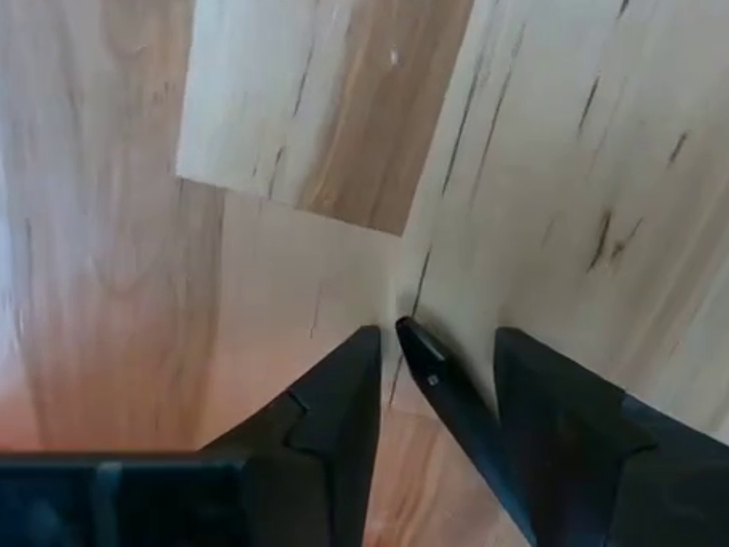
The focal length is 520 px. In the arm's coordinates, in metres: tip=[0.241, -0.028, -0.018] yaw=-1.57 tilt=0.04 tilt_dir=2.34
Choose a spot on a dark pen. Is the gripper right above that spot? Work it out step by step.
Dark pen: pixel (443, 406)
Where the gripper would land: (447, 353)
Error right in the image ≈ 0.000 m
Error up in the image ≈ -0.013 m
Image right, in the arm's axes = (cos(yaw), sin(yaw)) = (cos(-1.57), sin(-1.57)) = (0.001, -1.000)
Image up, in the arm's axes = (-sin(yaw), cos(yaw)) = (1.000, 0.001)
Move = error right × image right + error up × image up = 0.000 × (0.001, -1.000) + (-0.013) × (1.000, 0.001) = (-0.013, 0.000) m
Goal = tip + move = (0.241, -0.028) + (-0.013, 0.000) = (0.228, -0.028) m
Length of the move = √((-0.013)² + 0.000²) = 0.013 m
Lined up (within 0.02 m)? 0.013 < 0.02, so yes
